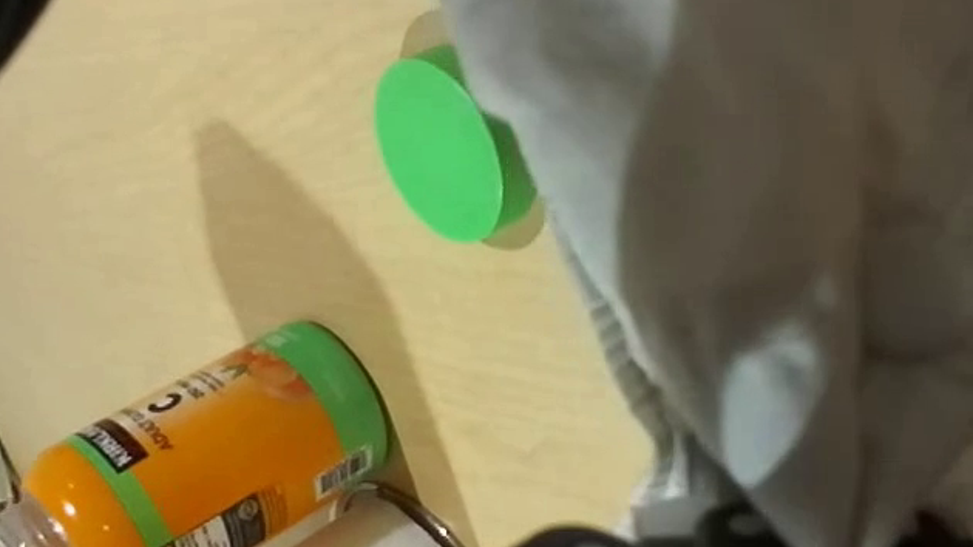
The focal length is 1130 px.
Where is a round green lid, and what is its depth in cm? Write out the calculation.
Location: (450, 147)
Edge pixels: (392, 66), (500, 228)
Size in the image = sqrt((500 - 392)**2 + (228 - 66)**2) = 195 px
True size ~ 6.9 cm
Distance from the camera = focal length * true size / size in the image = 1130 * 6.9 / 195 = 40.0 cm
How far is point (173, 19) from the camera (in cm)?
53.7
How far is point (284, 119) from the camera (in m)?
0.508
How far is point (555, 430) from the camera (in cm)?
47.1
